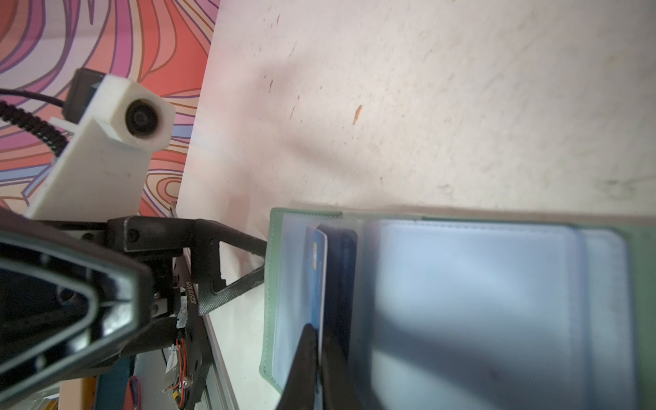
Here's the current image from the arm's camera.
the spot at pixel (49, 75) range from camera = 15.1 in
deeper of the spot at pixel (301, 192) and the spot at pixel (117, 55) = the spot at pixel (117, 55)
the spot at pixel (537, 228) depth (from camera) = 2.4 in
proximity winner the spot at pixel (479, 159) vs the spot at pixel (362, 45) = the spot at pixel (479, 159)
